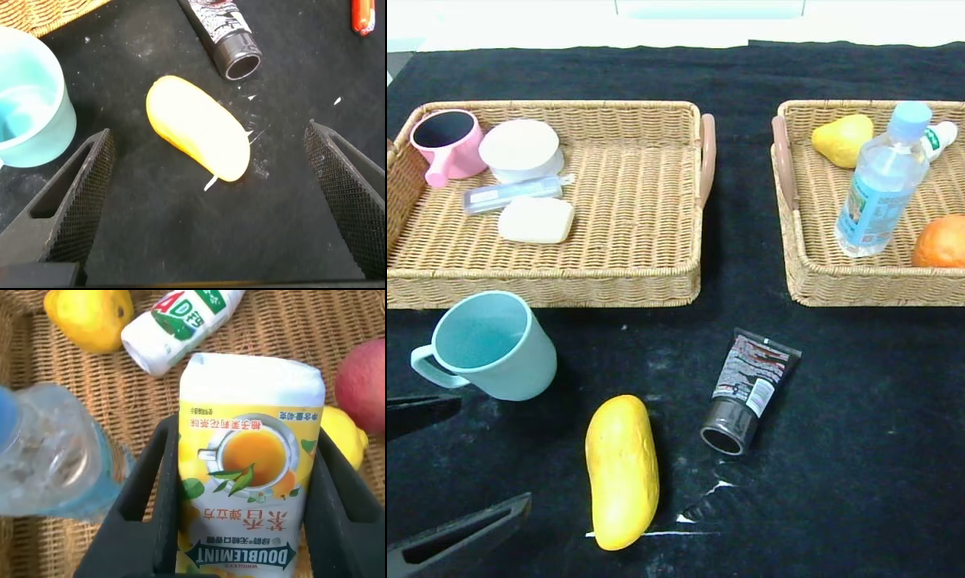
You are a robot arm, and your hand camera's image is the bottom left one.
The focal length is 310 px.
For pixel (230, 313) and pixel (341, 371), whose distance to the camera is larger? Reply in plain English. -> Pixel (230, 313) is deeper.
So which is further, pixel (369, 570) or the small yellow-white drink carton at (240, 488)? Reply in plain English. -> The small yellow-white drink carton at (240, 488) lies farther out.
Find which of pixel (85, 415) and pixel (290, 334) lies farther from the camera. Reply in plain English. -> Pixel (290, 334) is further away.
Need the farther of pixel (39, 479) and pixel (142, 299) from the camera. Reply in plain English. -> Looks like pixel (142, 299).
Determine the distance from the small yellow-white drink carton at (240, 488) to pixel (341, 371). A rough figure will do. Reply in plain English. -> Just about 0.19 m.
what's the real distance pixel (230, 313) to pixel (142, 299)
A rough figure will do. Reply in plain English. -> Best guess: 0.10 m.
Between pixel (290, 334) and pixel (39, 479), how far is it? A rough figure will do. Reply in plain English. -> 0.27 m or so.
